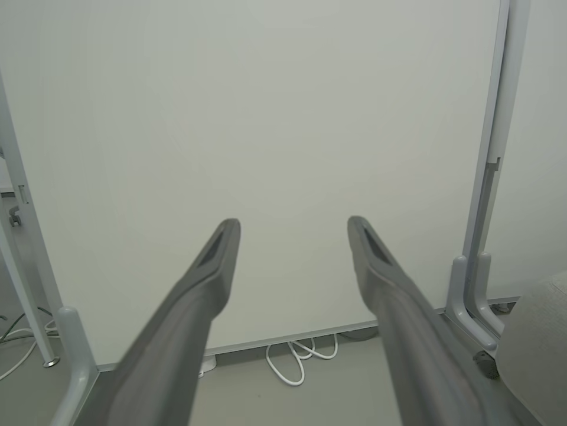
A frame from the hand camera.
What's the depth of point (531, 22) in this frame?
It's 564 millimetres away.

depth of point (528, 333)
Estimated at 477 millimetres.

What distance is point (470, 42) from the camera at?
566 millimetres.

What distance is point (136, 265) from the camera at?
It's roughly 626 millimetres from the lens.

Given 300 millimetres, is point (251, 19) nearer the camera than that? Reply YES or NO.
NO

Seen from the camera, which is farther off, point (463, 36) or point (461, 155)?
Point (461, 155) is further away.

